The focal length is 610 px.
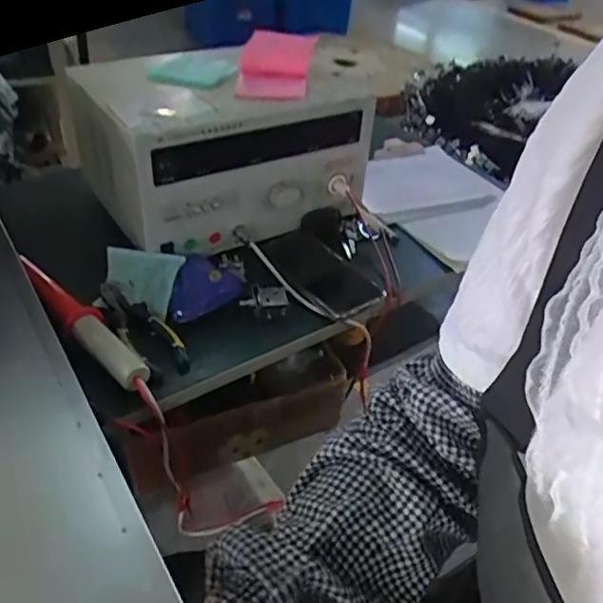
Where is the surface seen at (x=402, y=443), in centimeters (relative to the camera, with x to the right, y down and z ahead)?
(5.9, 8.2, 35.2)

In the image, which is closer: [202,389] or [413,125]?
[202,389]

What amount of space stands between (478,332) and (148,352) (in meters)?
0.400

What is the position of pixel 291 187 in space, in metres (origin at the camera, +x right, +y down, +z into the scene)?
(-0.012, -0.142, 0.757)

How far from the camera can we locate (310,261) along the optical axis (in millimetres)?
865

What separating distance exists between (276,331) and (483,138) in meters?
1.860

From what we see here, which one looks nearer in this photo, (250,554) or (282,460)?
(250,554)

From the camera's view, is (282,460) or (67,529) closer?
(67,529)

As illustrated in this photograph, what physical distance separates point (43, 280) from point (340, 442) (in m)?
0.450

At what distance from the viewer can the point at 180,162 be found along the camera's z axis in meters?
0.677

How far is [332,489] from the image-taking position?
0.349m

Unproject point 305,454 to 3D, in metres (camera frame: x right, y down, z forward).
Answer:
(0.007, 0.247, 0.981)

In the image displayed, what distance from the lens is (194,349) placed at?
0.635 metres

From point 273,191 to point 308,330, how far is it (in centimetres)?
18.8

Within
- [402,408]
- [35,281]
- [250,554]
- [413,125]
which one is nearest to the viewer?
[250,554]

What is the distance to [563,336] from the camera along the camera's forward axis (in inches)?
8.88

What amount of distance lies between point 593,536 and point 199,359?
0.465m

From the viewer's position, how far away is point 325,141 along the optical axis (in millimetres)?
758

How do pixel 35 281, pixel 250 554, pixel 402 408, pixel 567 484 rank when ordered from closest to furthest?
1. pixel 567 484
2. pixel 250 554
3. pixel 402 408
4. pixel 35 281

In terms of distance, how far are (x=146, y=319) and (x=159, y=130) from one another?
201mm

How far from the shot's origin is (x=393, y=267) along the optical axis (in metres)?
0.761

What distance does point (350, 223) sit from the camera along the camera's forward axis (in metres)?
0.848

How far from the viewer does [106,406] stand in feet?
1.837
